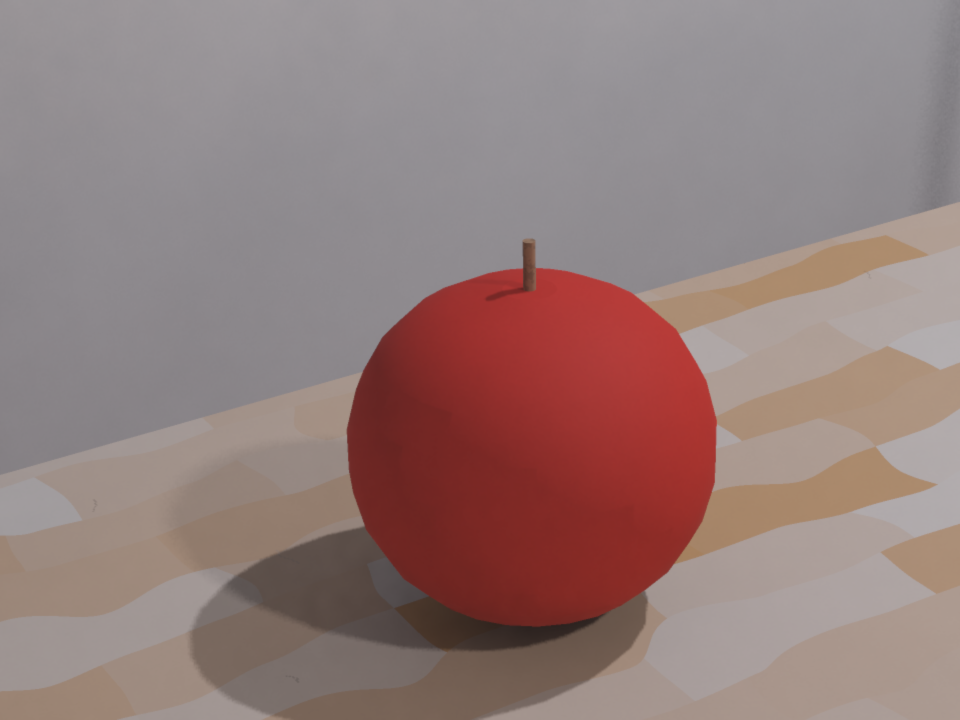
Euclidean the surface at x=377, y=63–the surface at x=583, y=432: 33.4 cm
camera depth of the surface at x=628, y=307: 42.8 cm
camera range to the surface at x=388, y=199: 73.8 cm
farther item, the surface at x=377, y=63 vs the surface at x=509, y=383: the surface at x=377, y=63
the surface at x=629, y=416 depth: 41.0 cm
